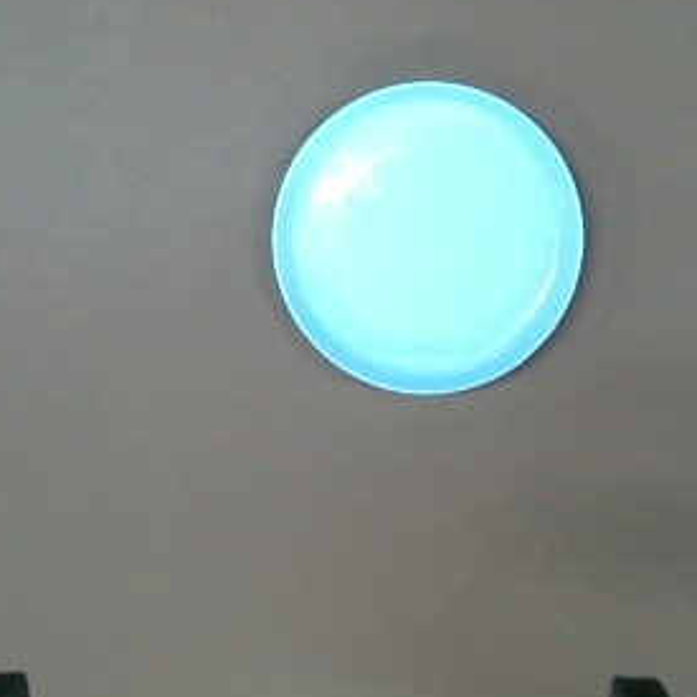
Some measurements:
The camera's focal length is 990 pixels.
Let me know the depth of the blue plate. 59.8 centimeters.
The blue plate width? Close to 18.4 centimeters.
